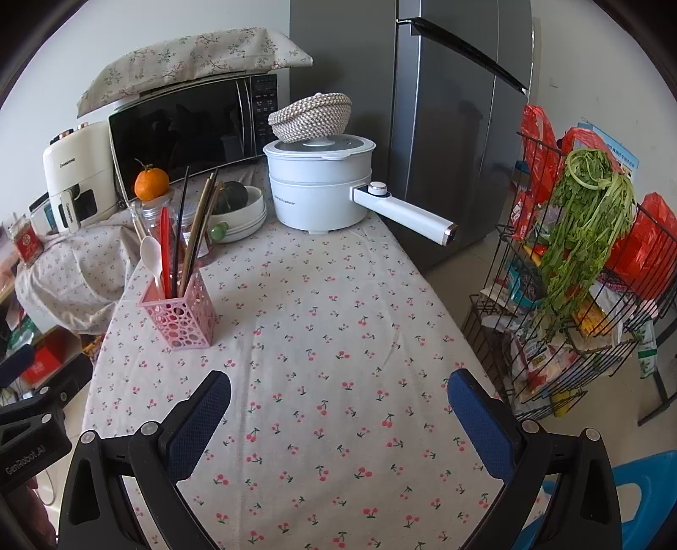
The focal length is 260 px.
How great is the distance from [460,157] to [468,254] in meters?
0.500

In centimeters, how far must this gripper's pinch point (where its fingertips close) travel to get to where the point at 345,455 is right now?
16.6

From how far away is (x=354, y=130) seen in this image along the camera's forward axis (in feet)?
2.038

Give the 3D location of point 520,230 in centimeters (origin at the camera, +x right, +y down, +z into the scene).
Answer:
(30.4, -11.4, 35.3)

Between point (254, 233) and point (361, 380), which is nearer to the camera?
point (361, 380)

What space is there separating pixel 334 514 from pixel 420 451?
0.366ft

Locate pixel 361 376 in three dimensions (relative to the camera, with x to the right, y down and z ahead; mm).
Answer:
(26, 97, 309)

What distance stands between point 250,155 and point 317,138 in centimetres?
25.1

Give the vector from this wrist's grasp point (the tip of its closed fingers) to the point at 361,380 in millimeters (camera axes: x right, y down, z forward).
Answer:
(24, 64, 175)

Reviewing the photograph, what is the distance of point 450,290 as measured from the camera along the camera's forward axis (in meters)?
0.874

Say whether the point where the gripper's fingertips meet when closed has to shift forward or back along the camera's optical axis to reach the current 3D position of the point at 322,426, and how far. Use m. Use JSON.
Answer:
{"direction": "forward", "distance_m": 0.132}

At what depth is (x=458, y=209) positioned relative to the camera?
0.795 metres

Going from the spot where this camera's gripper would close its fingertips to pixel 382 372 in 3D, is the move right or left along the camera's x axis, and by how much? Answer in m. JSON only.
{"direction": "right", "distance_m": 0.051}

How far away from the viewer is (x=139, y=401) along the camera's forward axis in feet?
0.842

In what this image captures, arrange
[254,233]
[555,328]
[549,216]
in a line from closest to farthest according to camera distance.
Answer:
[555,328] → [549,216] → [254,233]

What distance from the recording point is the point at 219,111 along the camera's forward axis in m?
0.470

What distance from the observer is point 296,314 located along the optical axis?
1.257ft

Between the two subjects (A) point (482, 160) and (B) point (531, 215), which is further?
(A) point (482, 160)

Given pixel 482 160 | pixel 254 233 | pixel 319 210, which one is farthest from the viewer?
pixel 482 160

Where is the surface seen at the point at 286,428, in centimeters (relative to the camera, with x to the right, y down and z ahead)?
(-6.0, 14.4, 25.7)

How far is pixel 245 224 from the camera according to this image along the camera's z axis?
492 mm

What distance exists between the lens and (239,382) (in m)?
0.297

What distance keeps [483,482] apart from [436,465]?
0.063 meters

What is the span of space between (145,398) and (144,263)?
0.599 ft

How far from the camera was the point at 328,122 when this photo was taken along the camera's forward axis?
1.362 ft

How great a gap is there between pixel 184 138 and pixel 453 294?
954mm
